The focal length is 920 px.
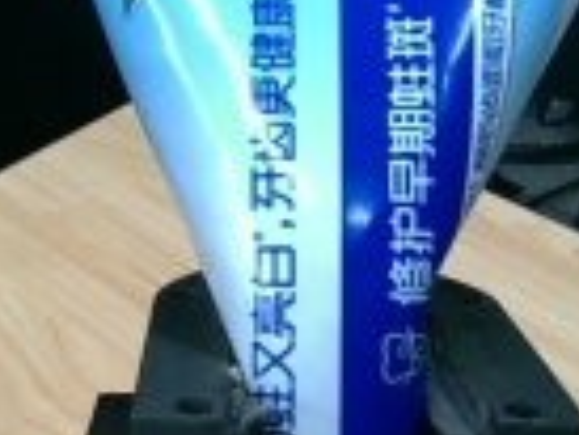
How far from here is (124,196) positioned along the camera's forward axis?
0.571 metres

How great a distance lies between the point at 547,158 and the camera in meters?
1.662

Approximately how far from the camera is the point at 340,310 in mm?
79

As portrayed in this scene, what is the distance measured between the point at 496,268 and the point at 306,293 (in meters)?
0.420

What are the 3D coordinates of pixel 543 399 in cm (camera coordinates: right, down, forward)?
(2.1, 1.5, 7.6)

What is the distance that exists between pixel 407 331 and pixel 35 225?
504 mm

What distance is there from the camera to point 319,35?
0.244 feet

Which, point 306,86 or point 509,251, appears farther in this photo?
point 509,251

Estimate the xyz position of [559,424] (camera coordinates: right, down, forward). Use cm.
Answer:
(2.1, 1.6, 7.2)

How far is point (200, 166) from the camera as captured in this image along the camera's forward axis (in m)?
0.079

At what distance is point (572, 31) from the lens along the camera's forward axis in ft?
5.267

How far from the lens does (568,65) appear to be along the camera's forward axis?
1628 mm

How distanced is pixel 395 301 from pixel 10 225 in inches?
20.16

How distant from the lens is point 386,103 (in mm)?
76

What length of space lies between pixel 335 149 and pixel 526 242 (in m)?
0.441

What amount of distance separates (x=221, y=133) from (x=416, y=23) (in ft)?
0.058

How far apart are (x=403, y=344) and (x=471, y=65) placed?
0.024 m

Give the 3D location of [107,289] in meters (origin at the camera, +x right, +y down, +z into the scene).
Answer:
(-0.100, 0.040, 0.500)

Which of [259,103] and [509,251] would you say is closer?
[259,103]

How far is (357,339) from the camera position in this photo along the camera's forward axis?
0.079 m
